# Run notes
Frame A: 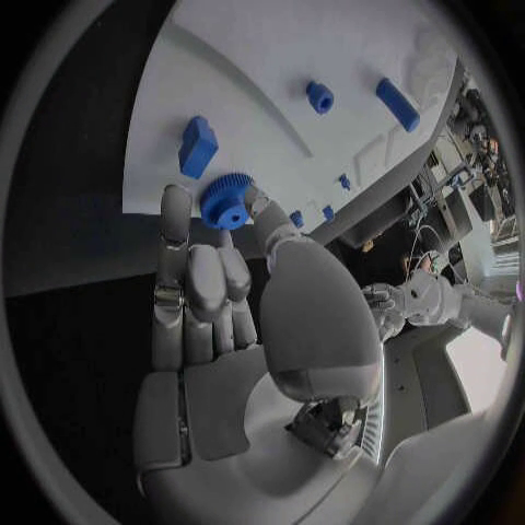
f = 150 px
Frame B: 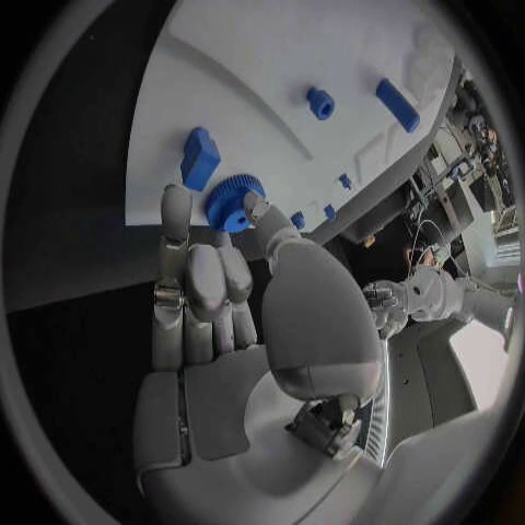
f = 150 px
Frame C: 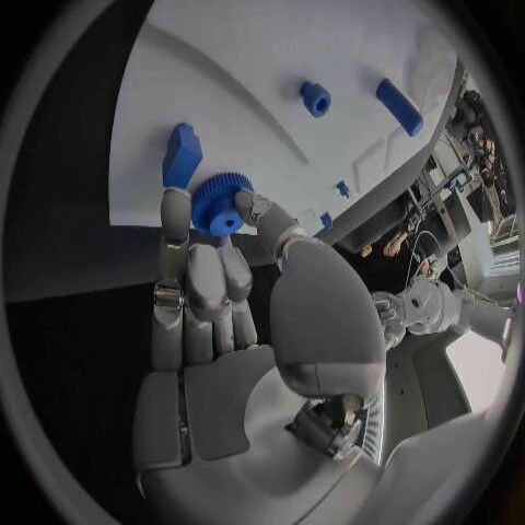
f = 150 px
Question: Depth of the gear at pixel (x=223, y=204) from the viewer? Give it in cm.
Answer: Around 11.7 cm

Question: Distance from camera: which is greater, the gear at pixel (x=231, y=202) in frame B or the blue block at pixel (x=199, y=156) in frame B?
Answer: The gear

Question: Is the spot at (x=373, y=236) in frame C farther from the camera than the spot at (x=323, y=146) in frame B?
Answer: Yes

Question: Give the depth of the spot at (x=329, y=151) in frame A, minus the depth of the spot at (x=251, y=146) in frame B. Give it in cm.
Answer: 3.5 cm

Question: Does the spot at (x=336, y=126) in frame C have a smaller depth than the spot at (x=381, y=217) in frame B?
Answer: Yes

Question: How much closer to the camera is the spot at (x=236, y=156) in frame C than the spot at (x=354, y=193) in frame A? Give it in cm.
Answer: 17.7 cm

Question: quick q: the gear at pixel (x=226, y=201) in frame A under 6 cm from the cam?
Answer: No

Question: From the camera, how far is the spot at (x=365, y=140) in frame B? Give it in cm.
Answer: Around 12.7 cm

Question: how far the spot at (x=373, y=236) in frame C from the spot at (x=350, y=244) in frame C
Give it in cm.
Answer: Around 25.4 cm

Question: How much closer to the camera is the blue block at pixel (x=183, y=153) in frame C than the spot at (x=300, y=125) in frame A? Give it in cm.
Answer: 3.4 cm

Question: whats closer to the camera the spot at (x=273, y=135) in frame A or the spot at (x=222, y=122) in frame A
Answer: The spot at (x=222, y=122) in frame A

